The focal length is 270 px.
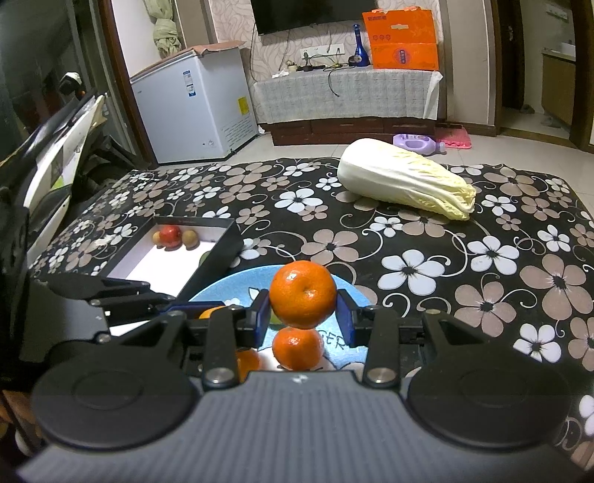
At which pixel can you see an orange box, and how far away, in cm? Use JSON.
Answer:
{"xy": [401, 41], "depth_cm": 122.0}

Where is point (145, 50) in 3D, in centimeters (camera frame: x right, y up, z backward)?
(-139.6, 159.5, -178.9)

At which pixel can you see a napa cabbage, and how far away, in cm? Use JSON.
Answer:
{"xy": [405, 178], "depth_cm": 33.7}

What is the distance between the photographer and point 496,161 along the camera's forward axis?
1334 millimetres

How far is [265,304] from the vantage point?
12.4 cm

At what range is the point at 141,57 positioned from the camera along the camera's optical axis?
1.770 m

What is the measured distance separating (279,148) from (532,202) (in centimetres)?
179.2

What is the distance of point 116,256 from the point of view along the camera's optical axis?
33.7 cm

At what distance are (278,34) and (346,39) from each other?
0.542 metres

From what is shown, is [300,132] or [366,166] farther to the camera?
[300,132]

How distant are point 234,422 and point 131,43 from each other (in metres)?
2.695

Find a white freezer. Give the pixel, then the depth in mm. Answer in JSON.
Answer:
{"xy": [192, 108], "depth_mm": 1730}

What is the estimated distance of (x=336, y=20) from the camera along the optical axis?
60.50 inches

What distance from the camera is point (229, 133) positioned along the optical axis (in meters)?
1.941

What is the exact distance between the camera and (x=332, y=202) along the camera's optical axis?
417 mm

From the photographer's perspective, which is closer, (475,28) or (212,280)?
(212,280)

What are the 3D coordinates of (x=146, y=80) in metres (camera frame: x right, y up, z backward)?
(-1.209, 1.159, -1.676)

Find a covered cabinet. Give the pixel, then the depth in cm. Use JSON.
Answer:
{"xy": [345, 93], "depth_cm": 154.0}

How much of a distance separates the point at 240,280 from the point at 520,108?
3367 mm

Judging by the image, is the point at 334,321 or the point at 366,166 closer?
the point at 334,321

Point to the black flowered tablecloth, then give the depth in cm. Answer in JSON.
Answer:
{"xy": [446, 260], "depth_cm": 28.1}

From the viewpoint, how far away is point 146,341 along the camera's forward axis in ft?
0.231
